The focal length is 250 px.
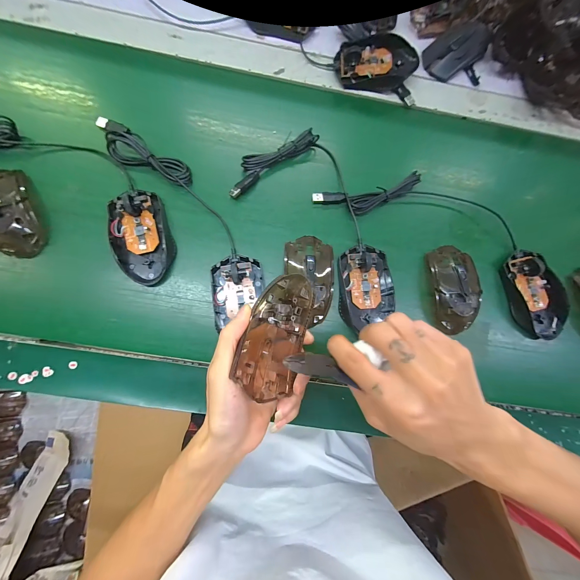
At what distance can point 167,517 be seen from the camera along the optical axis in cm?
22.5

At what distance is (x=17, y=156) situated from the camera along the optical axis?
1.021ft

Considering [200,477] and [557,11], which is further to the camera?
[557,11]

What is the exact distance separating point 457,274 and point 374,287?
0.326ft

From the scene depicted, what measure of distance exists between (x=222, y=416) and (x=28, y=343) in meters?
0.257

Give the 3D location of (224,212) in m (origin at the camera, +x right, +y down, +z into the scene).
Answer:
(-0.082, -0.098, 0.321)

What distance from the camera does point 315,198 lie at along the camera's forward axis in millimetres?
331

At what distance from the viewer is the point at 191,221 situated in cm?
31.4

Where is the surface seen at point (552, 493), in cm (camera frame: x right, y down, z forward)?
(19.1, 14.8, 18.5)

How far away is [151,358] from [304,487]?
0.283 meters

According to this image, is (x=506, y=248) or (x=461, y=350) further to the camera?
(x=506, y=248)

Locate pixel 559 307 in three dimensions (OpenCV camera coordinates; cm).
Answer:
(34.9, 2.2, 32.9)

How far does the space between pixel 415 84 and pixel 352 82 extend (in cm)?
9.9

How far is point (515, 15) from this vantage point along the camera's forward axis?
0.378 metres

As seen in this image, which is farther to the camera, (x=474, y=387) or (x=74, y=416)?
(x=74, y=416)

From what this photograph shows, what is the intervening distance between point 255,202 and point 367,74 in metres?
0.246

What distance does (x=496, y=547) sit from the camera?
29.43 inches

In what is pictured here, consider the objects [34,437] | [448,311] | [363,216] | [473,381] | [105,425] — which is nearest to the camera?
[473,381]

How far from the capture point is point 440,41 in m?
0.371

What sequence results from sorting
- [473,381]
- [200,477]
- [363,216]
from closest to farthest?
1. [473,381]
2. [200,477]
3. [363,216]

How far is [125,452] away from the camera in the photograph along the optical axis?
527 mm

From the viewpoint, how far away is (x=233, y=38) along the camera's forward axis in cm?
36.4

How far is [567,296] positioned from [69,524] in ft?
3.433
